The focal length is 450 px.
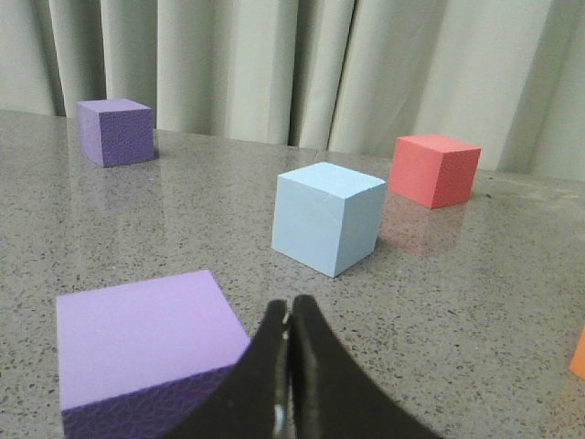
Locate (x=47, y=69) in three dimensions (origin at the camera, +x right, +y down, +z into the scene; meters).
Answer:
(-0.359, -0.206, 0.672)

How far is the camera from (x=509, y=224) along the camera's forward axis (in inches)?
17.38

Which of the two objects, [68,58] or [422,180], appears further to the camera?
[68,58]

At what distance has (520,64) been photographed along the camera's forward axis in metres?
0.557

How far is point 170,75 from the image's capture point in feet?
2.088

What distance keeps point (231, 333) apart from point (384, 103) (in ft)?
1.682

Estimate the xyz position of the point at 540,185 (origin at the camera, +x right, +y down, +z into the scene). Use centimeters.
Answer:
(31.5, -3.0, 56.9)

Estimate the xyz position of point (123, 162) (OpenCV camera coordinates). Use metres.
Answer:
(-0.184, -0.052, 0.501)

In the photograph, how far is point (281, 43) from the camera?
0.590m

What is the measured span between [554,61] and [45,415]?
0.639 m

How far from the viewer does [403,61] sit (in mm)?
600

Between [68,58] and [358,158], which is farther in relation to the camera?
[68,58]

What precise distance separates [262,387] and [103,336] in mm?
102

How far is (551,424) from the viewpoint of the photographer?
0.706ft

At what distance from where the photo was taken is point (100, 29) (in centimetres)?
66.5

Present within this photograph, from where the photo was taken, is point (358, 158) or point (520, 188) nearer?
point (520, 188)

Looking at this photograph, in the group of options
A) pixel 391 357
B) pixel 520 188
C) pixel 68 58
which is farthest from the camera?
pixel 68 58

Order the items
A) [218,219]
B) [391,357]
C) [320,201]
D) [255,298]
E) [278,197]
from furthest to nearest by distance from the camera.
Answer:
[218,219] > [278,197] > [320,201] > [255,298] > [391,357]

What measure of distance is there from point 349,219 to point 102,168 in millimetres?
302

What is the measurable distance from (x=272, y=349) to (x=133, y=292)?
0.366ft

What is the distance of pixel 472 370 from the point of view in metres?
0.245

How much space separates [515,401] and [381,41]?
0.464 meters

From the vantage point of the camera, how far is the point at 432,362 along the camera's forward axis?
0.816 feet
